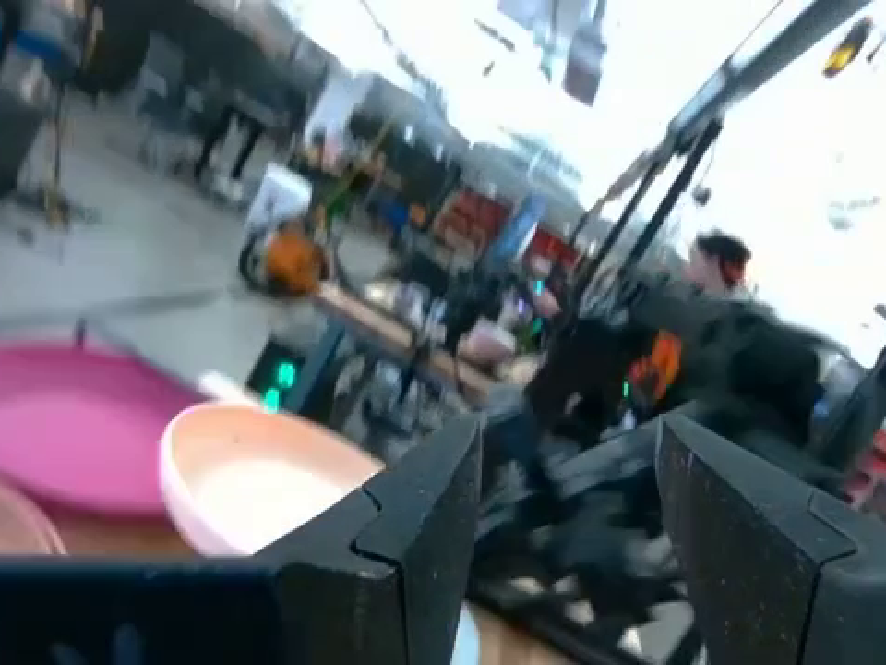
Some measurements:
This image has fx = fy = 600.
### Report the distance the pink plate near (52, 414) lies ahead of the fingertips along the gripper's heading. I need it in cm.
27cm

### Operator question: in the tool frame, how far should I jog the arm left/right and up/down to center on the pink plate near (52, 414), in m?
left by 0.34m / down by 0.13m

